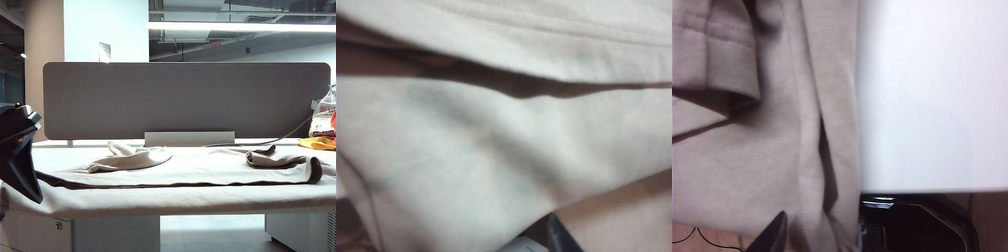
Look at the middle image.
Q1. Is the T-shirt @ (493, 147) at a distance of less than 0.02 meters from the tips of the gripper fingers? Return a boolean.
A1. false

